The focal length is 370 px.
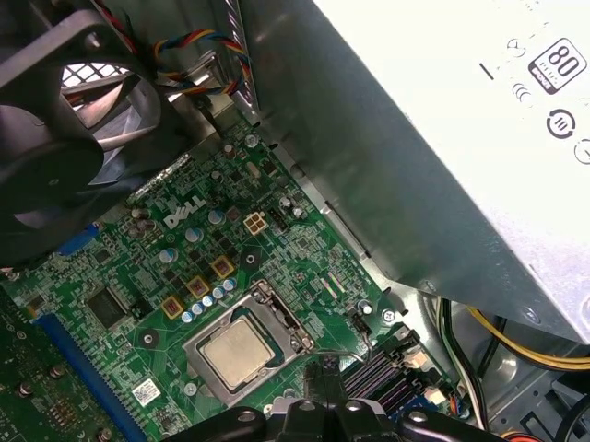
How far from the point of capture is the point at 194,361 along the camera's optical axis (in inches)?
8.20

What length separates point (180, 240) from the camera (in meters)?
0.215

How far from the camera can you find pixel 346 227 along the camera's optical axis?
0.738ft

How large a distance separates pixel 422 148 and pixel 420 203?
0.025 metres

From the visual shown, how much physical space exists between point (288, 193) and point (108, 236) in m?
0.109

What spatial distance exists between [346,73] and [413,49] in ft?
0.055

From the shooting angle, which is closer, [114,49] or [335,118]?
[114,49]

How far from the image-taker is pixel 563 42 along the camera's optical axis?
0.264ft

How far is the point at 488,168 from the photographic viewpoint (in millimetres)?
79

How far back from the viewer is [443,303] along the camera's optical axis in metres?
0.208

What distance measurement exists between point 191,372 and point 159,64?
0.163m

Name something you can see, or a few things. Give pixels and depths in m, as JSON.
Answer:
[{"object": "big grey power supply", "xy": [461, 148], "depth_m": 0.079}, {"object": "cpu", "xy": [232, 354], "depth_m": 0.207}, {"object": "black fan", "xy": [64, 138], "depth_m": 0.109}]

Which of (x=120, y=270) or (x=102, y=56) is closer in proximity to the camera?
(x=102, y=56)

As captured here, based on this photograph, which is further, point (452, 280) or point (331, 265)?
point (331, 265)

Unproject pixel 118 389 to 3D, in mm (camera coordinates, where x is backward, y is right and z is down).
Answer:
(-209, -102, 95)

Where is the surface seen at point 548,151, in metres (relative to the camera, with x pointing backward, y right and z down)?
(-0.079, 0.055, -0.016)

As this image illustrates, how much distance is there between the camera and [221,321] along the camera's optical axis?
0.207 metres

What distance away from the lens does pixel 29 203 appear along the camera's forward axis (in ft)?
0.393
